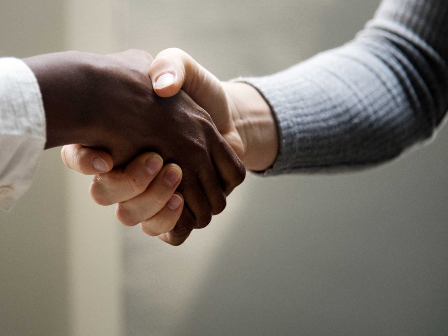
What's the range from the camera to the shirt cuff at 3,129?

357 mm

